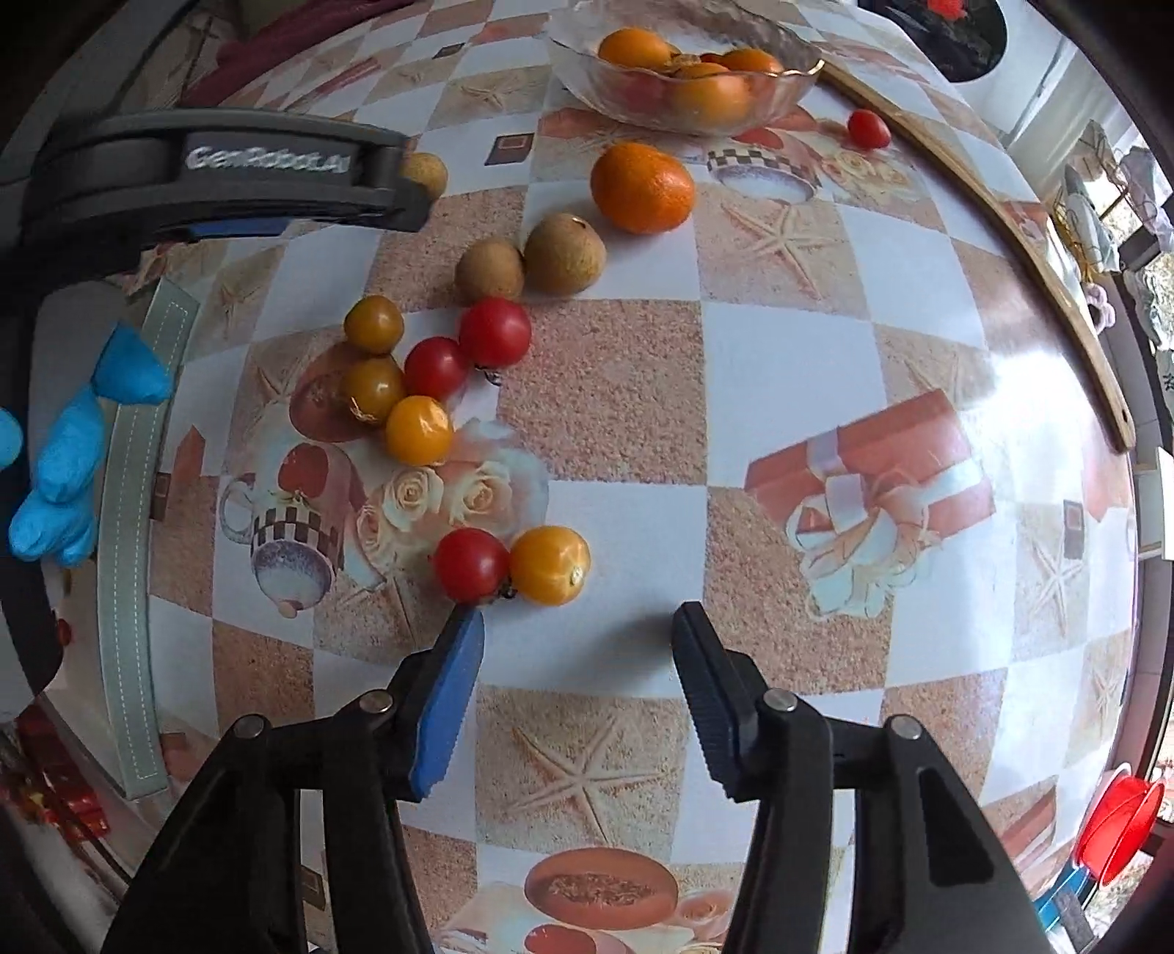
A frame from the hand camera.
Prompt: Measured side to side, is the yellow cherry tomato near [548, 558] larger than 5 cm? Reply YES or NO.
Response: NO

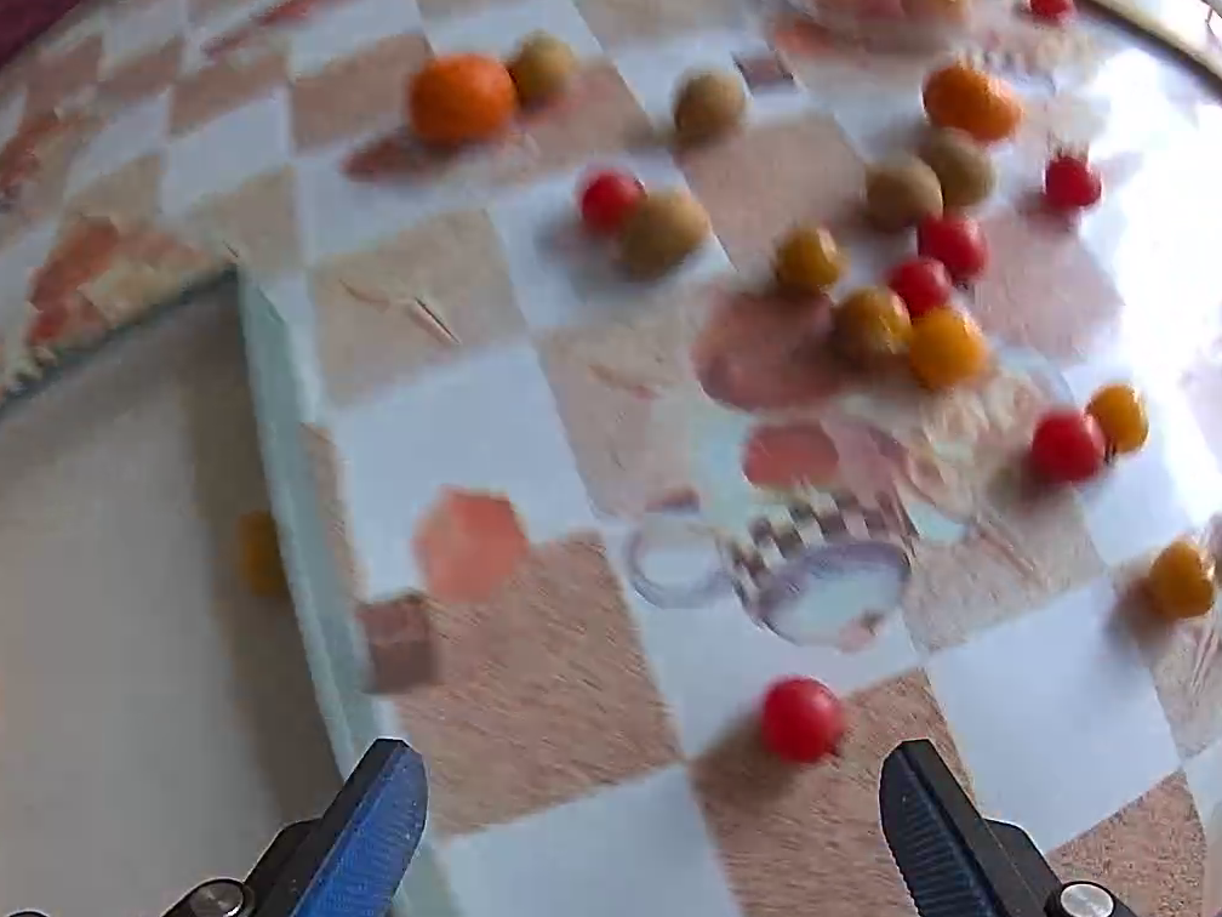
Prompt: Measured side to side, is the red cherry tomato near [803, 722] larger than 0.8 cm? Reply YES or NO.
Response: YES

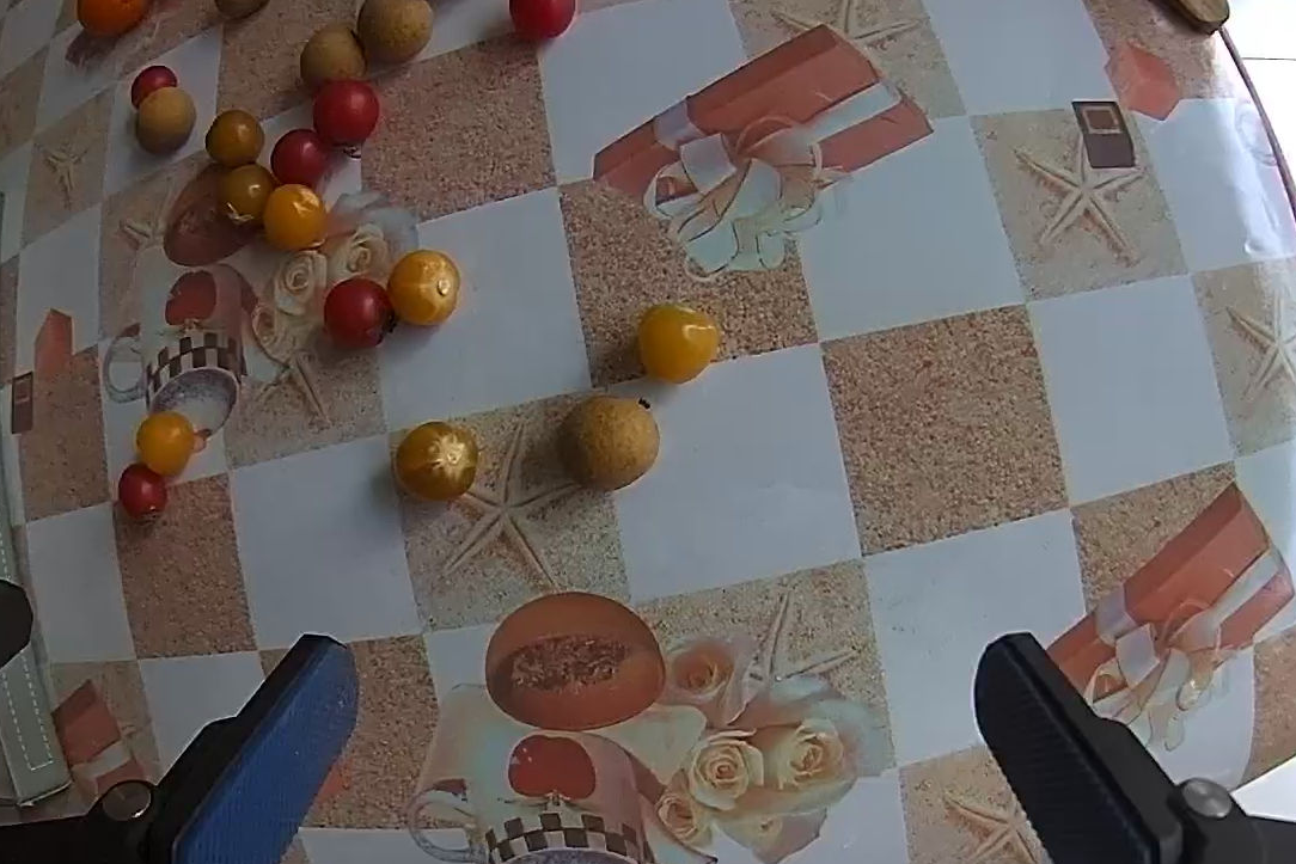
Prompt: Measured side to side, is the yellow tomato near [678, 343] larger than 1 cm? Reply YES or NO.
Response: YES

